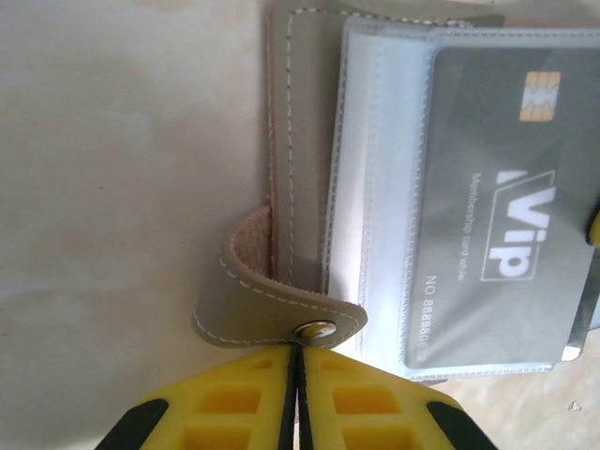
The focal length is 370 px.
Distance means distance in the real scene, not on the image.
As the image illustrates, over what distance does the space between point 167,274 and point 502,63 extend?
89 millimetres

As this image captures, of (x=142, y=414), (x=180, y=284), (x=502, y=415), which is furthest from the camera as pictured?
(x=502, y=415)

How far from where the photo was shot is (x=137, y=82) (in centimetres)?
6.6

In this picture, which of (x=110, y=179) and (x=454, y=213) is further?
(x=454, y=213)

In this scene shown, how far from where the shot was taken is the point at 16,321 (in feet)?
0.231

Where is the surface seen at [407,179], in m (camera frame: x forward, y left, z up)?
(0.087, -0.027, 0.012)

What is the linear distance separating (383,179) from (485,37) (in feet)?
0.128

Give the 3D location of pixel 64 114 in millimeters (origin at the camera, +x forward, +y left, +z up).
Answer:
(64, 40, 20)

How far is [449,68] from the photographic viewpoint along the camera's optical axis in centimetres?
8.2

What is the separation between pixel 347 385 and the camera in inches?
2.78

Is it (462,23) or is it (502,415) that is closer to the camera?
(462,23)

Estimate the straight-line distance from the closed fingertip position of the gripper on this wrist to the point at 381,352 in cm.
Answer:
2.5

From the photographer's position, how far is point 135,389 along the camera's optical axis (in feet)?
0.276

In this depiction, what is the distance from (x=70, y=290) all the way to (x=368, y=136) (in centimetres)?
6.9

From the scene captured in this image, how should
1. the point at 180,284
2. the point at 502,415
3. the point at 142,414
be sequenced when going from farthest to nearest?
the point at 502,415
the point at 180,284
the point at 142,414

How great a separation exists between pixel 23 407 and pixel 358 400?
6.9 cm

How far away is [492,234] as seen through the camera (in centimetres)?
9.8

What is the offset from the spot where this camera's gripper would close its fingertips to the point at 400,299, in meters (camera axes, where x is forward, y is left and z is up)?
(0.004, -0.028, 0.015)

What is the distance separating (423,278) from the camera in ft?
0.321

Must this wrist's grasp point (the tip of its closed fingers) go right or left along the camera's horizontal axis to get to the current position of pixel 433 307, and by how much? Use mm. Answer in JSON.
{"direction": "right", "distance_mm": 38}

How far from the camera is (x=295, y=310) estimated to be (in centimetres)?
8.1

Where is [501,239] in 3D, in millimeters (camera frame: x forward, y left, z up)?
(98, -56, -3)

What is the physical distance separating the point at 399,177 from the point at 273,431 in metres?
0.060

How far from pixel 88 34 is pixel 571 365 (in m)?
0.205

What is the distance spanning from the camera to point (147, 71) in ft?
0.219

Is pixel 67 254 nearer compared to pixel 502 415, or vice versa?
pixel 67 254

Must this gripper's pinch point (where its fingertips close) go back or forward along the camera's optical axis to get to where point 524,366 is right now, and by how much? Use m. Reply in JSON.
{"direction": "forward", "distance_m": 0.021}
